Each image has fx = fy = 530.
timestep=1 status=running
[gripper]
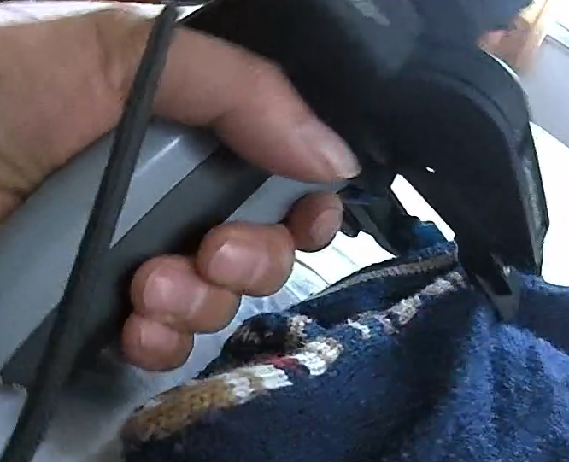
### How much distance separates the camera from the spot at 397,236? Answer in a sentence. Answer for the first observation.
Looking through the camera, the spot at 397,236 is about 0.217 m away.

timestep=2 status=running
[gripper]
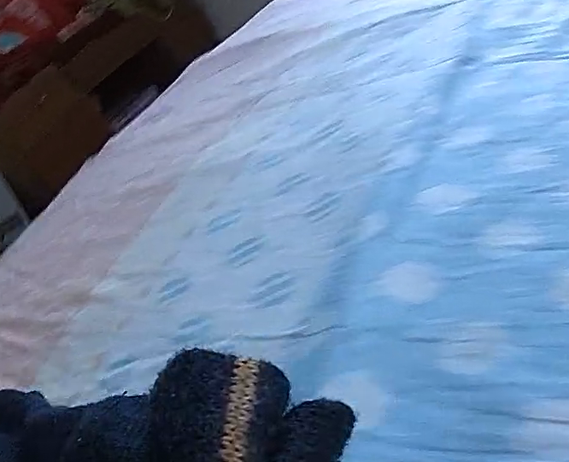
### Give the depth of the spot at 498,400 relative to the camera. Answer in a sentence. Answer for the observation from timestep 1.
The spot at 498,400 appears at a camera distance of 0.158 m.

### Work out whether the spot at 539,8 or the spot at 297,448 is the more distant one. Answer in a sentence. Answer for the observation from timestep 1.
Of the spot at 539,8 and the spot at 297,448, the camera is farther from the spot at 539,8.

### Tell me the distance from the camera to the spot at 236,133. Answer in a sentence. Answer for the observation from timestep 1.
The distance between the lens and the spot at 236,133 is 0.116 m.

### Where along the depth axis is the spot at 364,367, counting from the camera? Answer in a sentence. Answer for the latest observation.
The z-distance from the camera to the spot at 364,367 is 0.220 m.

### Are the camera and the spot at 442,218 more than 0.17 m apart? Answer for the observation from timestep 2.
yep

